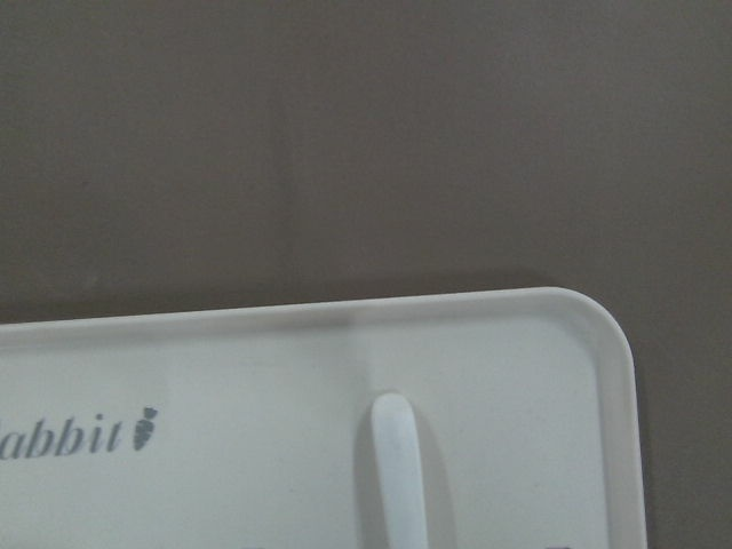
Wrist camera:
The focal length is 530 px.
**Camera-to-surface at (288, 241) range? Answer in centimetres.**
22.1 cm

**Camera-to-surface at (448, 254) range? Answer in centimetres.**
22.5 cm

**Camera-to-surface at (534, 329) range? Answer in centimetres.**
22.4 cm

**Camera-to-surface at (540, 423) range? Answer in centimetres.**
22.1 cm

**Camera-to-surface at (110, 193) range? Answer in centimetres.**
21.8 cm

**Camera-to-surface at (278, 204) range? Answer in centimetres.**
22.2 cm

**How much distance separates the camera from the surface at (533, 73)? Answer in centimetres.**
23.1 cm

